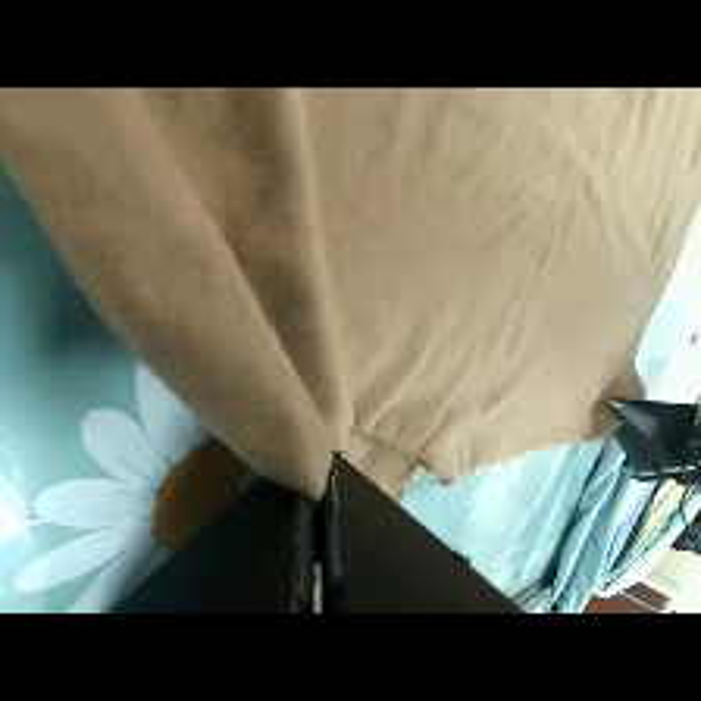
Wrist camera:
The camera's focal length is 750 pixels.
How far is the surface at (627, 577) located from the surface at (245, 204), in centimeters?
roughly 128.8 cm
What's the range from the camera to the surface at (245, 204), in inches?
roughly 7.5 in
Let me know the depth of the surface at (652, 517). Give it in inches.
roughly 48.6 in
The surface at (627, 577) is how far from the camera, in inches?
roughly 50.7 in
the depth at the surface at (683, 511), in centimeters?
roughly 126.4 cm
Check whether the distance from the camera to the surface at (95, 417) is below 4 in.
no
